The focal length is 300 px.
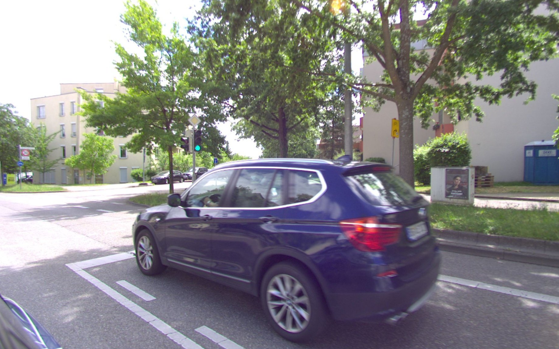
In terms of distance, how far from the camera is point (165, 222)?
9809 mm

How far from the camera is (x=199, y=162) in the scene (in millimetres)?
48375

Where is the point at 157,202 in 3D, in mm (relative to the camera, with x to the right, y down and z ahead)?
(-6471, 1433, 16059)

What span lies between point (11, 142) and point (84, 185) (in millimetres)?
7483

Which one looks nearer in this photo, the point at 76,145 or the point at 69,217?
the point at 69,217

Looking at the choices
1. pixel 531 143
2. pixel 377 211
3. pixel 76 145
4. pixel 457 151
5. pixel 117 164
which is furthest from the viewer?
pixel 117 164

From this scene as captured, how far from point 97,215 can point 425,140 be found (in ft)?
80.9

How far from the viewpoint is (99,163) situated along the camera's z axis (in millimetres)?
33900

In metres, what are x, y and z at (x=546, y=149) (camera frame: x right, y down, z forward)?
(13.16, -1.18, 15.31)

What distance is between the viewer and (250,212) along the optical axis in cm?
1000

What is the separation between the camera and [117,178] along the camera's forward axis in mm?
41375

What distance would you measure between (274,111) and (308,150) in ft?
221

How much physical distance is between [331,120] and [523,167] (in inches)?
428

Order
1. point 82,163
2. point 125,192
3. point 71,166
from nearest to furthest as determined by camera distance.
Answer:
1. point 125,192
2. point 71,166
3. point 82,163

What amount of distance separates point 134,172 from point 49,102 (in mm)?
16636

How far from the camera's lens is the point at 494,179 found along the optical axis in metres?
17.5

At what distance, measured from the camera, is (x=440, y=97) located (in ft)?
38.7

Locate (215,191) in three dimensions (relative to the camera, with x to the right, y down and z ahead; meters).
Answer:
(-5.04, 1.32, 23.73)

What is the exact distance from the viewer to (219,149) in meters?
19.8

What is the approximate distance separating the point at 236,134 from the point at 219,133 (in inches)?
1343

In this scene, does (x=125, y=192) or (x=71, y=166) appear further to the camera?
(x=71, y=166)

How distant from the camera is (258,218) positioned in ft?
32.5
